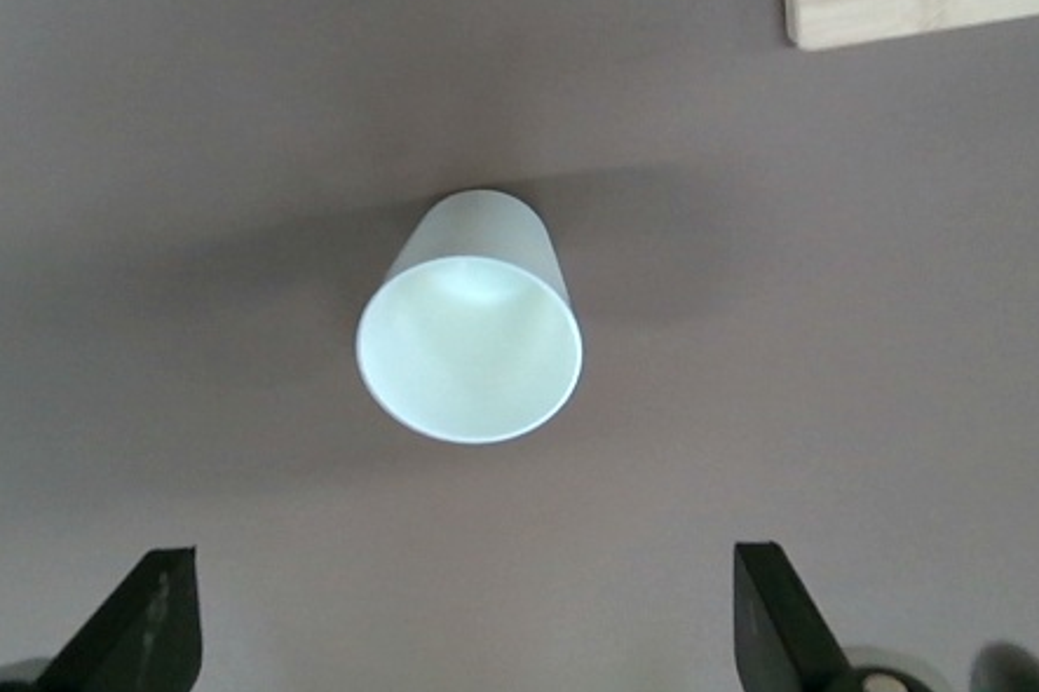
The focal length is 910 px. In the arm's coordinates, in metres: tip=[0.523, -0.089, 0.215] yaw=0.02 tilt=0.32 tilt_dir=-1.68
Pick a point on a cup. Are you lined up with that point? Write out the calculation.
Cup: pixel (512, 367)
Going straight down, the gripper lands at: (514, 152)
Gap right in the image ≈ -0.001 m
Gap up in the image ≈ -0.078 m
Image right, in the arm's axes = (cos(yaw), sin(yaw)) = (cos(0.02), sin(0.02)) = (1.000, 0.020)
Image up, in the arm's axes = (-sin(yaw), cos(yaw)) = (-0.020, 1.000)
Move = gap right * image right + gap up * image up = -0.001 * (1.000, 0.020) + (-0.078) * (-0.020, 1.000) = (0.001, -0.078) m
Target = tip + move = (0.523, -0.089) + (0.001, -0.078) = (0.524, -0.167) m
Length of the move = sqrt(0.001^2 + (-0.078)^2) = 0.078 m
Lined up (within 0.02 m)? 0.078 >= 0.02, so no
